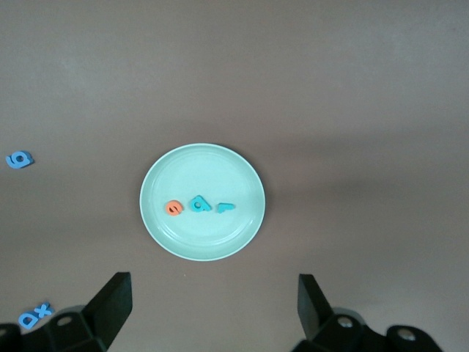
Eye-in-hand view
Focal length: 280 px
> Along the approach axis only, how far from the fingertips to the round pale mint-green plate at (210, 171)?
11.8 in
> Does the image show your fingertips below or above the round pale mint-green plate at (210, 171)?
below
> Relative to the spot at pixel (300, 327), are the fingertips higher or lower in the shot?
higher
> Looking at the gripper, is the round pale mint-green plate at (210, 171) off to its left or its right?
left
